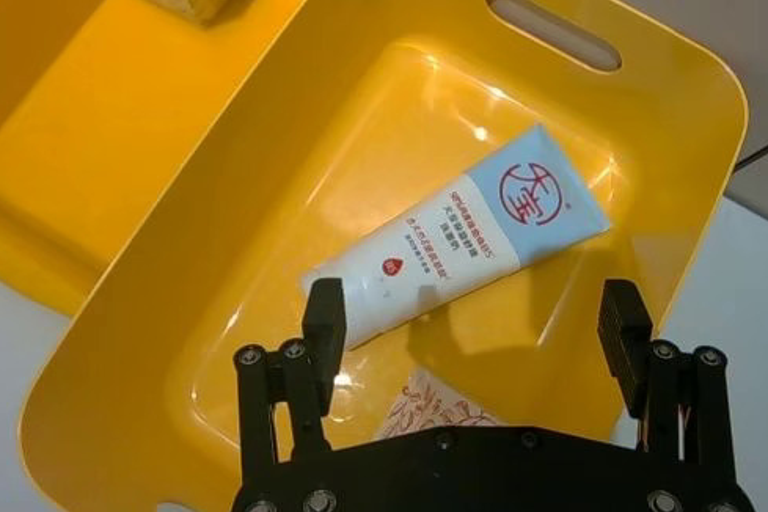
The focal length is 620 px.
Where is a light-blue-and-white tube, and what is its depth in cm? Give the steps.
Position in the image: (519, 206)
Edges: (422, 202), (476, 287)
Apparent size = sqrt((476 - 422)^2 + (287 - 202)^2) = 101 px
Actual size: about 5.6 cm
Distance = focal length * actual size / apparent size = 620 * 5.6 / 101 = 34.4 cm
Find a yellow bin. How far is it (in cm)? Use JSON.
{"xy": [396, 77], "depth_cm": 39.6}
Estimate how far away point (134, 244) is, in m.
0.254
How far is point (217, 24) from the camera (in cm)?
40.1
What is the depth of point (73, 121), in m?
0.383
